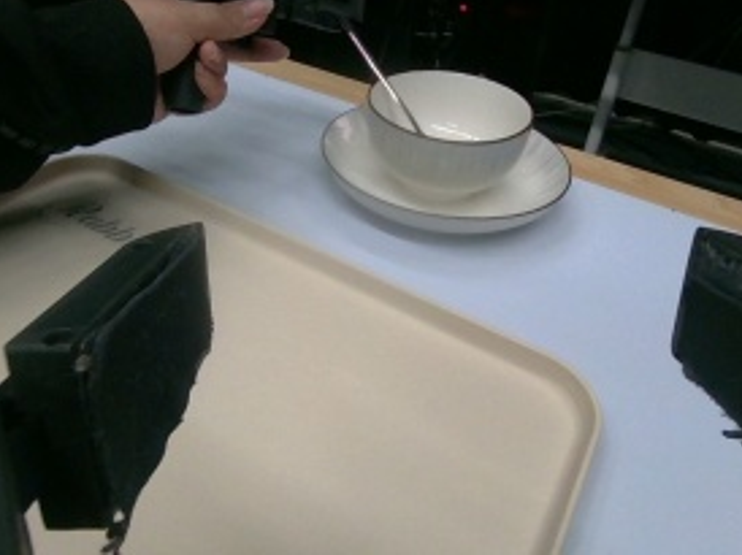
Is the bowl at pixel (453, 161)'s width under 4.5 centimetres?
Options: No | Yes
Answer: No
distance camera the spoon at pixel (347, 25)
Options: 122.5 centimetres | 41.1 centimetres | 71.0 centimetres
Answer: 41.1 centimetres
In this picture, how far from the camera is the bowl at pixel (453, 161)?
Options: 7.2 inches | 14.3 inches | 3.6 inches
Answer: 14.3 inches
